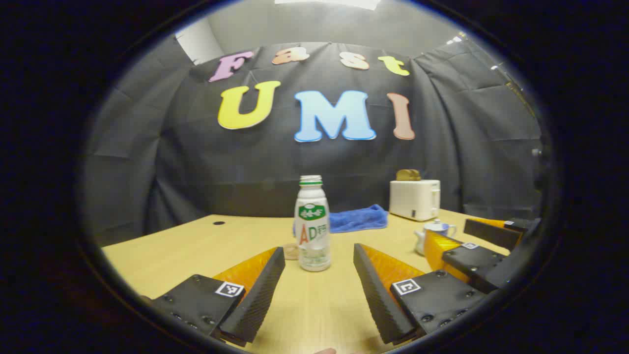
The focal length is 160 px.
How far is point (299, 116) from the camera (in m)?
0.708
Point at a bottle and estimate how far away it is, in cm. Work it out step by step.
Position in the image: (311, 225)
Edge pixels: (293, 223), (329, 222)
Span in the image = √((329 - 293)² + (223 - 222)²) = 36 px
Real span ≈ 6.3 cm
Distance = focal length × real span / span in the image = 160 × 6.3 / 36 = 28.0 cm
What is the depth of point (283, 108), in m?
0.706
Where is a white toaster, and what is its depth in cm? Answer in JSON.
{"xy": [414, 200], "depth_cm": 52.4}
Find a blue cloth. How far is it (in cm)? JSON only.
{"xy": [361, 219], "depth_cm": 50.6}
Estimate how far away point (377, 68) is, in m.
0.720
